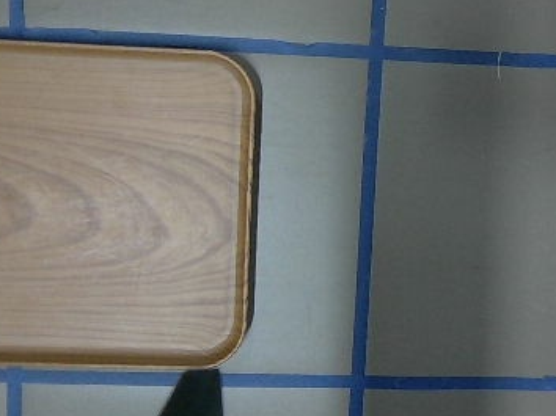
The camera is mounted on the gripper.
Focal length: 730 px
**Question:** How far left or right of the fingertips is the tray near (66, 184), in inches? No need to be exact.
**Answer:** Roughly 9 inches to the left for the tray near (66, 184).

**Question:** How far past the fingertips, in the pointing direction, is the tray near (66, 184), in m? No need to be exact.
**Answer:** Looks like 0.34 meters.

